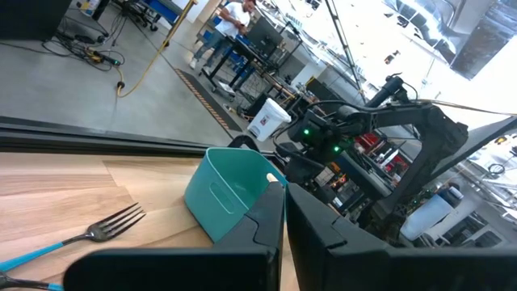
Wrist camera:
<question>Do you agree or disagree: the gripper isn't to the left of the teal-handled fork at (110, 227) in the wrist camera image.</question>
<answer>Agree.</answer>
<question>If you push the handle at (24, 258) sideways from its left side, as seen from the camera, does it move away from the gripper or toward the gripper?</question>
<answer>Toward the gripper.</answer>
<question>If the teal-handled fork at (110, 227) and the handle at (24, 258) were packed into a tray keeping their left-to-right order from the photo, which end would the teal-handled fork at (110, 227) go in, right or left?</question>
<answer>Right.</answer>
